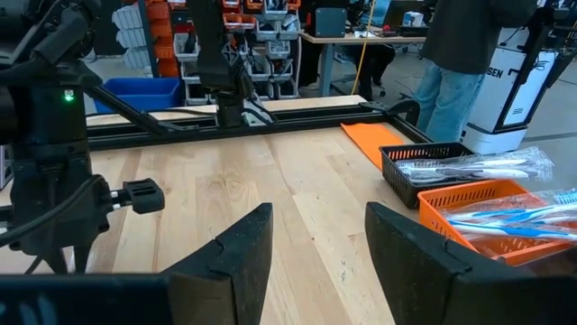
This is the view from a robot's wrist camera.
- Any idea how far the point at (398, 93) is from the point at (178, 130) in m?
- 3.19 meters
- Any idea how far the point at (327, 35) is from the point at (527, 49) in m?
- 1.28 meters
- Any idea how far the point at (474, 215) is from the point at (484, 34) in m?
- 1.48 meters
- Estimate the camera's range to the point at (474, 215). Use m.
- 0.37 meters
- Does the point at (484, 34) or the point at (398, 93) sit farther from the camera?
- the point at (398, 93)
